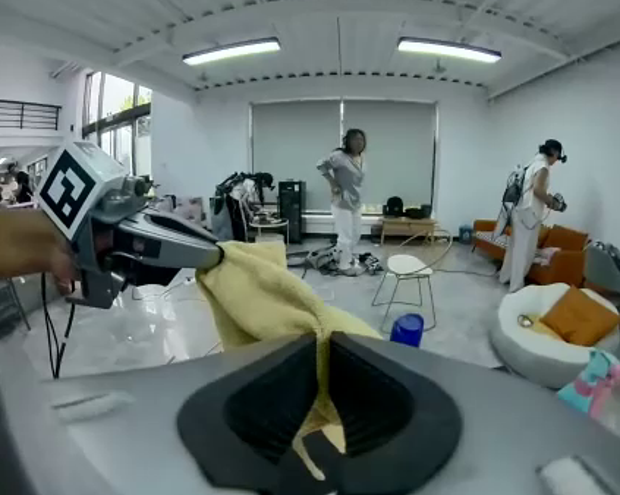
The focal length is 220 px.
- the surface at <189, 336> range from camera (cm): 163
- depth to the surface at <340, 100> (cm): 361
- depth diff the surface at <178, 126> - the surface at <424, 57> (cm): 171
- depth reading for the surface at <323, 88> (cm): 348
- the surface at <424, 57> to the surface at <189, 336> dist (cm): 444
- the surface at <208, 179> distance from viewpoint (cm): 436
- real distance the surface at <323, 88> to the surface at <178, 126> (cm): 322
